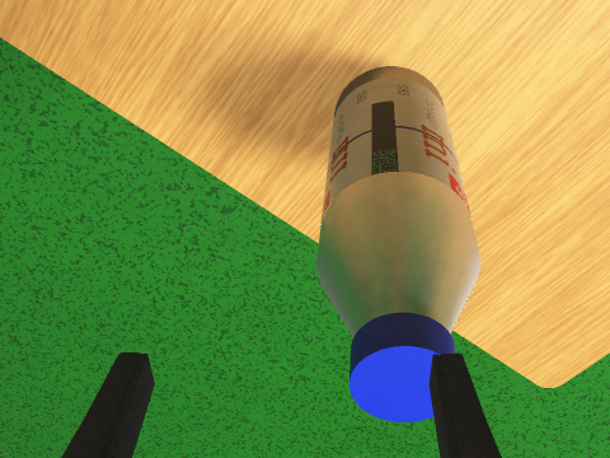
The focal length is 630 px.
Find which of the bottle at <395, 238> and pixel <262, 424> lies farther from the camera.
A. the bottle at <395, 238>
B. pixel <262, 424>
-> B
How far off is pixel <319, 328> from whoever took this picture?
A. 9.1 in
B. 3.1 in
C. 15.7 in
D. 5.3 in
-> C
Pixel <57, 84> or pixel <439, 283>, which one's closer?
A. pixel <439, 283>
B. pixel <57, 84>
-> A
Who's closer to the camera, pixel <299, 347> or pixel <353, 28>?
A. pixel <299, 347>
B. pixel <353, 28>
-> B
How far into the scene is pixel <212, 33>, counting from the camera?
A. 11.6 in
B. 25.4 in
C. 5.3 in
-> A
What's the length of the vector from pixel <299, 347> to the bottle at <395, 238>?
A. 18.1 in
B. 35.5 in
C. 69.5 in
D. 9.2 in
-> D
